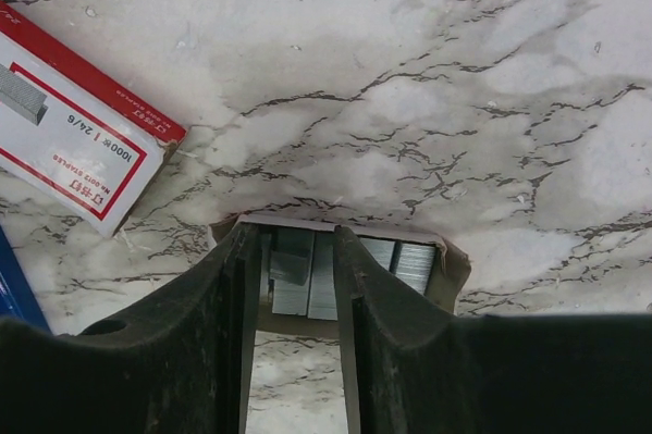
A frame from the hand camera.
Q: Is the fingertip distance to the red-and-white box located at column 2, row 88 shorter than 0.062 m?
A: no
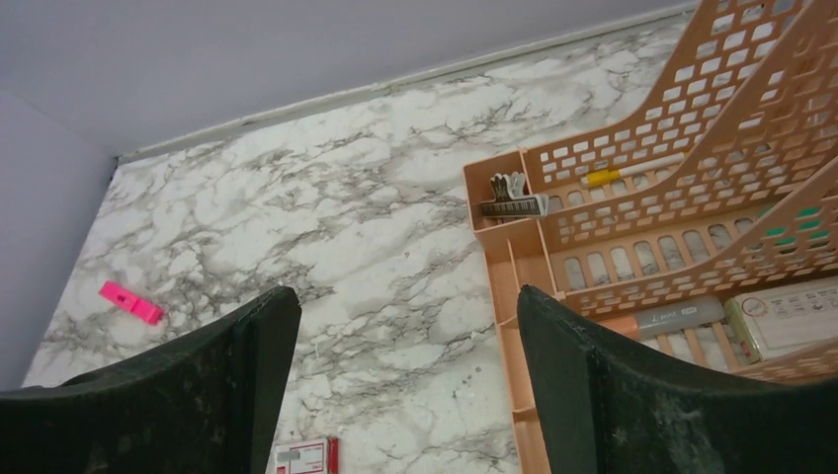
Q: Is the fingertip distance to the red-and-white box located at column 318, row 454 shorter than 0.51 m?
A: yes
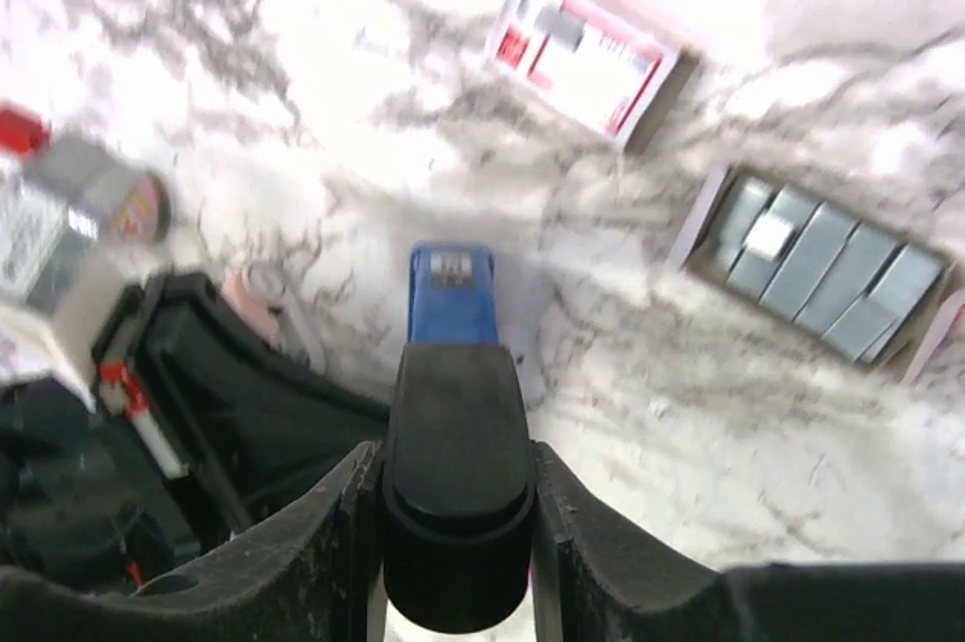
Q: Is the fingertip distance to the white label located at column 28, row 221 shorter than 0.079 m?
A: no
